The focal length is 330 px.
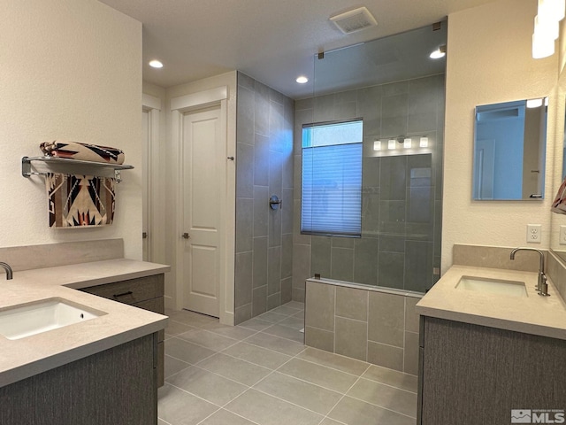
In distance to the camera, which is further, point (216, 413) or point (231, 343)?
point (231, 343)

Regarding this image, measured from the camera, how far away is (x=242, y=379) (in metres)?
2.39

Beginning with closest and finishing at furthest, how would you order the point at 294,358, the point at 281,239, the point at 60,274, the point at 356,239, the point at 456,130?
the point at 60,274, the point at 456,130, the point at 294,358, the point at 356,239, the point at 281,239

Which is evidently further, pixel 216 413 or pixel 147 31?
pixel 147 31

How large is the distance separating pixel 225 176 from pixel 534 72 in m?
2.63

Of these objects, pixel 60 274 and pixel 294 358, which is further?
pixel 294 358

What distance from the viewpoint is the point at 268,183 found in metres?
3.88

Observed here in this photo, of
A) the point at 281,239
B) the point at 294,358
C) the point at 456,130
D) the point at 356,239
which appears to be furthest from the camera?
the point at 281,239

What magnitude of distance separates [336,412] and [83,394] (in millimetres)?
1549

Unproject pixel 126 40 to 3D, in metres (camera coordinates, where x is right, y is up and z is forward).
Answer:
(-1.13, 1.24, 2.40)

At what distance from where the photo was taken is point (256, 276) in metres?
3.73

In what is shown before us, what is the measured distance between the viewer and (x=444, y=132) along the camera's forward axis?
2385mm

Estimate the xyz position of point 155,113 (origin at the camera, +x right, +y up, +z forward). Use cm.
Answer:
(-147, 113, 381)

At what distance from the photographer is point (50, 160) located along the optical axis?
1.89 m

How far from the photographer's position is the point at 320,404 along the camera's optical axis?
210 centimetres

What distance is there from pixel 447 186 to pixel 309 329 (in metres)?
1.68

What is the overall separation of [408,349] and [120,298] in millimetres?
2068

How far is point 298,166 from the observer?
4.34 meters

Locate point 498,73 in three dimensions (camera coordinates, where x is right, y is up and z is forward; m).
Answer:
(1.40, 0.90, 2.16)

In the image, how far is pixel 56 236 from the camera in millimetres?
2072

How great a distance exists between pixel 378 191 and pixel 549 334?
219 cm

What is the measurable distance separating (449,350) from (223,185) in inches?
104

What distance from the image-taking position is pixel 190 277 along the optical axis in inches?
154
